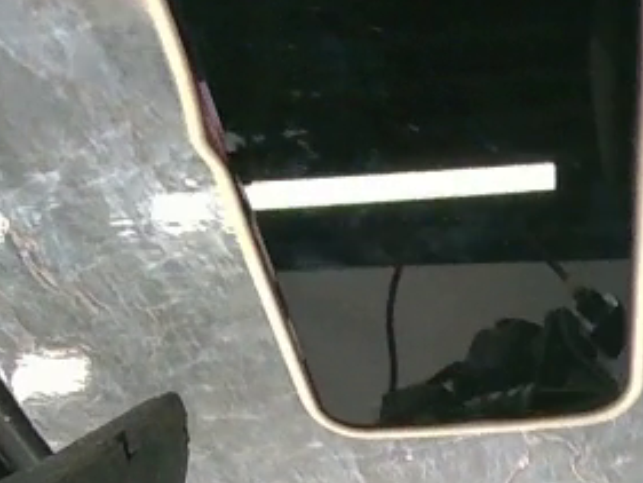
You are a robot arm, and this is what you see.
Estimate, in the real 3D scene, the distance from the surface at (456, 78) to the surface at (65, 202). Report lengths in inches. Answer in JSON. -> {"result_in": 3.3}
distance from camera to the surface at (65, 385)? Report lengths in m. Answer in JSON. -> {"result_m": 0.222}
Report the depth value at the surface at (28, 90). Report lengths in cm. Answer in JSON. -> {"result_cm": 16.4}
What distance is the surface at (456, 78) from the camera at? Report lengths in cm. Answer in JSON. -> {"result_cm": 14.0}
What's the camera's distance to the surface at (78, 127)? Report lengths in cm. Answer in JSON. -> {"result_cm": 16.9}
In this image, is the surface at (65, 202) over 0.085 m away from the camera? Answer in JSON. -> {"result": true}
